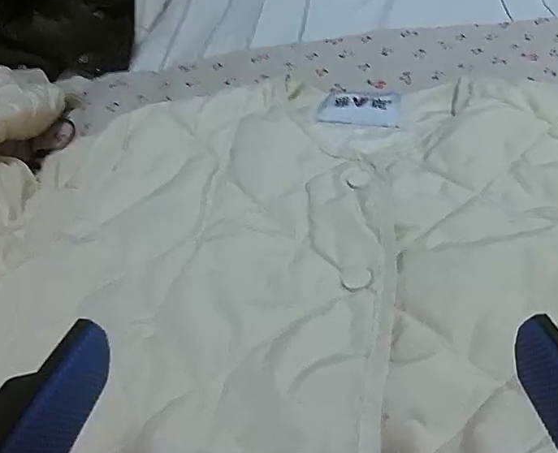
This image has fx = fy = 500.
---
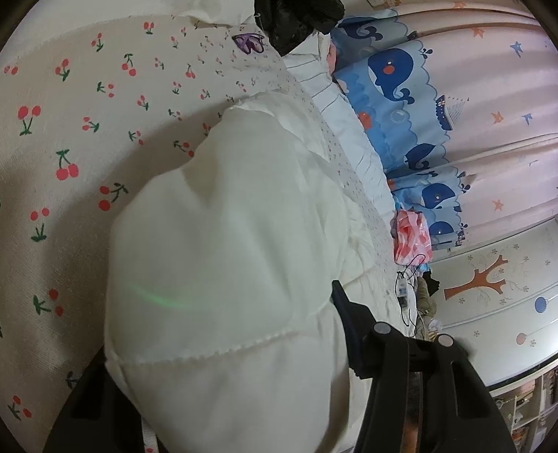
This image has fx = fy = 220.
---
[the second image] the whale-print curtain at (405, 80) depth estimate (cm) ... 75
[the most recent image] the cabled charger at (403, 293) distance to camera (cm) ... 95
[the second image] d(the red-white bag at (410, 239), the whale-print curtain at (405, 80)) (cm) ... 78
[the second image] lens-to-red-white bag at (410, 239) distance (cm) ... 95
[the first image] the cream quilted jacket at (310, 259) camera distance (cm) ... 28
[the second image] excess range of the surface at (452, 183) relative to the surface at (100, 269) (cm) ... 88
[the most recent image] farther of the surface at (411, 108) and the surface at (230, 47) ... surface at (411, 108)
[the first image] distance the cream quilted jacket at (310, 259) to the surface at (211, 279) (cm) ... 6
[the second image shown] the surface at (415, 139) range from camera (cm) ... 97
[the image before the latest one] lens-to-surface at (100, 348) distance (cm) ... 11
